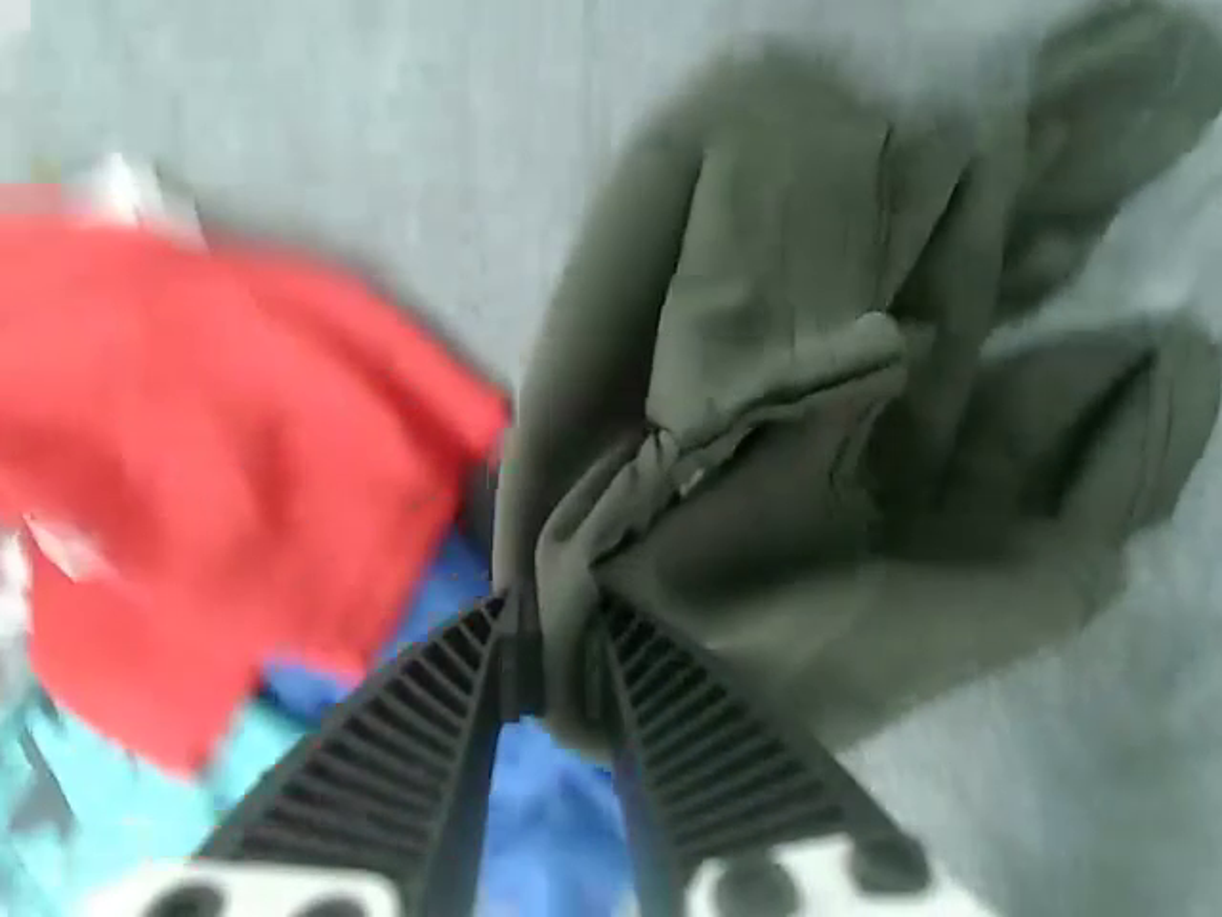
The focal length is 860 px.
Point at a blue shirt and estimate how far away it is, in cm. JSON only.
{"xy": [312, 690], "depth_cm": 24.2}
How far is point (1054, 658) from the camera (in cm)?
25.6
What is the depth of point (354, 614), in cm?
22.5
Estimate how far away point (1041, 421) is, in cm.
23.7
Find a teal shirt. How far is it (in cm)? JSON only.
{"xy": [56, 805], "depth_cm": 26.1}
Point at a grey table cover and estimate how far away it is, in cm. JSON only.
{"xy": [344, 136], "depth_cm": 30.6}
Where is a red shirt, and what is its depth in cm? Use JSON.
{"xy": [210, 438], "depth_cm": 24.9}
